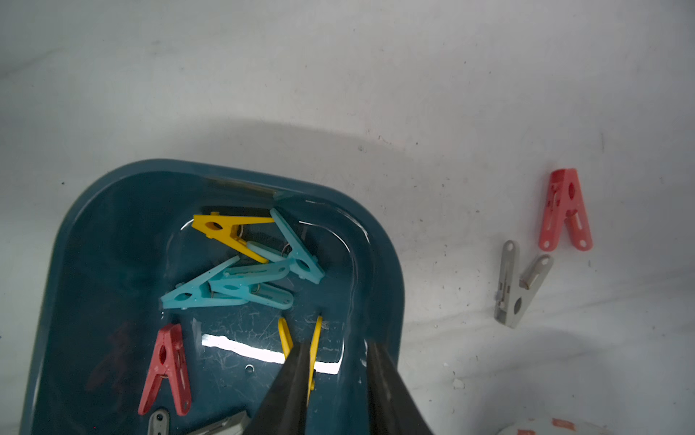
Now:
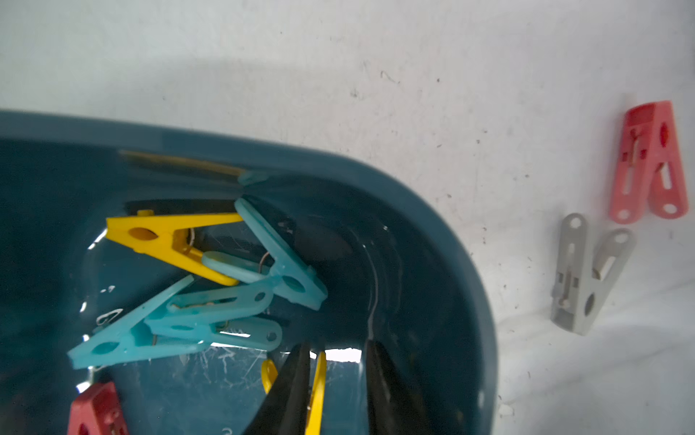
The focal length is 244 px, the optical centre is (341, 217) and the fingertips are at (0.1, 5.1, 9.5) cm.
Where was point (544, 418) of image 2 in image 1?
[488, 394]
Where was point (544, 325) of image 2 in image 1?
[489, 321]
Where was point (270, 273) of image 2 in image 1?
[288, 256]
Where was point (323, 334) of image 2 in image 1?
[320, 302]
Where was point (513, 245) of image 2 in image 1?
[466, 259]
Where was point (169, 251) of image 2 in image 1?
[228, 238]
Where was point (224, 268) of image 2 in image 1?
[260, 251]
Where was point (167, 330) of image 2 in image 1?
[221, 289]
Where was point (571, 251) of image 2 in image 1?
[506, 267]
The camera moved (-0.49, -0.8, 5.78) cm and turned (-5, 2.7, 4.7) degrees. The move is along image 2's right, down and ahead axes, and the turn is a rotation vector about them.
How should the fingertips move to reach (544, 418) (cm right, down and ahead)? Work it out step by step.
Same point in image 1: (488, 394)
Lens distortion: small
Corrected for the turn = (488, 394) rotated by (5, -2.7, -4.7) degrees = (477, 348)
Parallax in y = 348 − 418 = -70 px
Pixels from centre = 348 − 217 = 131 px
Depth = (focal length × move down − pixels from centre × move ahead) ÷ parallax = (244 × (-0.8) − 131 × 5.78) ÷ (-70) = (-195.2 − 757.18) ÷ (-70) = -952.38 ÷ (-70) = 13.6 cm
Right of the camera ≈ 11.4 cm
Down from the camera ≈ 10.5 cm
Offset = (right, down, depth) − fingertips = (11.4, 10.5, 13.6) − (0.1, 5.1, 9.5) = (11.3, 5.4, 4.1) cm
Between the fingers? no
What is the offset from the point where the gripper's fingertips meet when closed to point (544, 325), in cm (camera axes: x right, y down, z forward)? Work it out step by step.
Same point in image 1: (489, 321)
Lens distortion: small
Corrected for the turn = (489, 321) rotated by (5, -2.7, -4.7) degrees = (476, 283)
Parallax in x = 476 − 544 = -68 px
Pixels from centre = 476 − 341 = 135 px
Depth = (focal length × move right − pixels from centre × move ahead) ÷ parallax = (244 × (-0.49) − 135 × 5.78) ÷ (-68) = (-119.56 − 780.3) ÷ (-68) = -899.86 ÷ (-68) = 13.2 cm
Right of the camera ≈ 11.1 cm
Down from the camera ≈ 5.5 cm
Offset = (right, down, depth) − fingertips = (11.1, 5.5, 13.2) − (0.1, 5.1, 9.5) = (11.0, 0.4, 3.7) cm
Between the fingers? no
